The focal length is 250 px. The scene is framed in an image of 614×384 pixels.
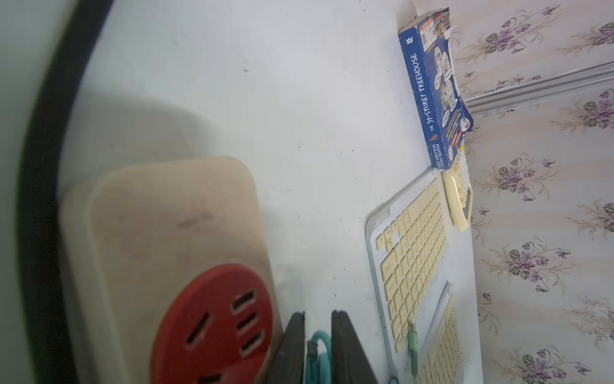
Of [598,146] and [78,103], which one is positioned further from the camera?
[598,146]

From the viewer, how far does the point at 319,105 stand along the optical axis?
0.555ft

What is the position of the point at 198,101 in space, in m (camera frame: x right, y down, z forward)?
(-0.045, -0.035, 0.106)

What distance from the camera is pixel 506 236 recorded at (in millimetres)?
653

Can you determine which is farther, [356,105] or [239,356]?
[356,105]

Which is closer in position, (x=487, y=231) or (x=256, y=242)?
(x=256, y=242)

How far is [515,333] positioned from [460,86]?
24.50 inches

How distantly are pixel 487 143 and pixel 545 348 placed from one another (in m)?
0.502

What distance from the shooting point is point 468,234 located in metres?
0.591

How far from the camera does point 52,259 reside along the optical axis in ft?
0.233

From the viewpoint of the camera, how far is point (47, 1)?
2.94 inches

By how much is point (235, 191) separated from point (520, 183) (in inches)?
32.40

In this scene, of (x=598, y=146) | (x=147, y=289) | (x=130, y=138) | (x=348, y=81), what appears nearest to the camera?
(x=147, y=289)

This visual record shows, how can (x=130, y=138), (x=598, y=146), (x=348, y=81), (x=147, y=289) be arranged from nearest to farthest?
(x=147, y=289), (x=130, y=138), (x=348, y=81), (x=598, y=146)

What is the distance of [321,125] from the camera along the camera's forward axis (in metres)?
0.169

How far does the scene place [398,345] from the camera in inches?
9.00

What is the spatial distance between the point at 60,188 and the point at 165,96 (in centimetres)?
4.2

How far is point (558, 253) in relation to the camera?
58.4 cm

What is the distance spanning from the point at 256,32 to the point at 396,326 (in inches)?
9.52

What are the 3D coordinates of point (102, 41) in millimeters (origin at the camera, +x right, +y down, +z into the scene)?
(-66, -46, 83)

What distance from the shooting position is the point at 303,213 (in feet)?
0.491

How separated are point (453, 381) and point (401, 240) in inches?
10.11

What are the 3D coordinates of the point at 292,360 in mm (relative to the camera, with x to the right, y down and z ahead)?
(-4, 44, 72)
